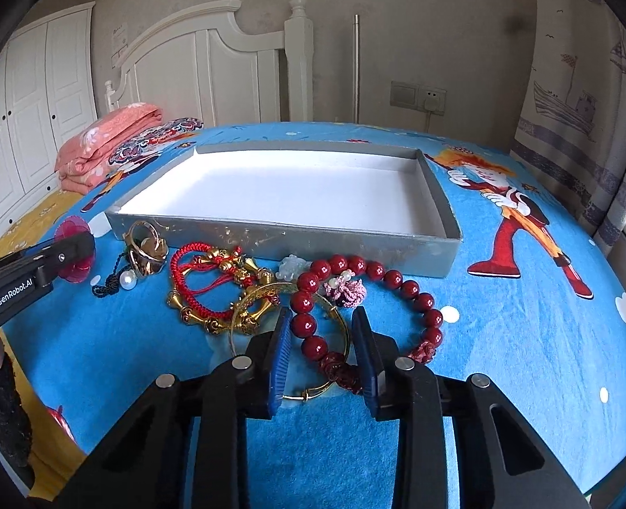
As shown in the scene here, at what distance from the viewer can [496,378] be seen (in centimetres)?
9.5

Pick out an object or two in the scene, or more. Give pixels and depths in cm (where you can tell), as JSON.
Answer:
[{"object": "magenta flower hair clip", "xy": [72, 229]}, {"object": "dark red bead bracelet", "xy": [372, 270]}, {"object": "pearl", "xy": [128, 281], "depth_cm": 14.7}, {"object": "thin gold bangle", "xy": [311, 394]}, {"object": "curtain", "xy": [582, 106]}]

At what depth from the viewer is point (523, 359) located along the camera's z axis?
0.322ft

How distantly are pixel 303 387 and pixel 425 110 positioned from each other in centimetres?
82.7

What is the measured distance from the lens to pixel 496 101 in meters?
0.519

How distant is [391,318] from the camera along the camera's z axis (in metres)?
0.132

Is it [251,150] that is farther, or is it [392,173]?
[251,150]

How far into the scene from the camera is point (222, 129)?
0.464m

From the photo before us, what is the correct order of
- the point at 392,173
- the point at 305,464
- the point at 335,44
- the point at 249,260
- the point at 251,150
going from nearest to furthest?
the point at 305,464
the point at 249,260
the point at 392,173
the point at 251,150
the point at 335,44

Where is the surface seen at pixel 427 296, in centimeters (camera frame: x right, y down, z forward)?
(6.4, 2.4, 12.9)

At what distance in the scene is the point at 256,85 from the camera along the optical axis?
759 millimetres

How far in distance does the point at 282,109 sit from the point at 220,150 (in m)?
0.624

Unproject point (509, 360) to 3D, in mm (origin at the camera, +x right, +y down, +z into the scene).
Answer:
(110, 60, 101)

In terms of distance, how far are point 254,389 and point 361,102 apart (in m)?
0.862

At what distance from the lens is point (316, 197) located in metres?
0.227

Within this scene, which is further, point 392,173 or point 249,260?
point 392,173

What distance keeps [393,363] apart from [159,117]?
4.671ft

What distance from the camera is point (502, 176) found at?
0.982 ft
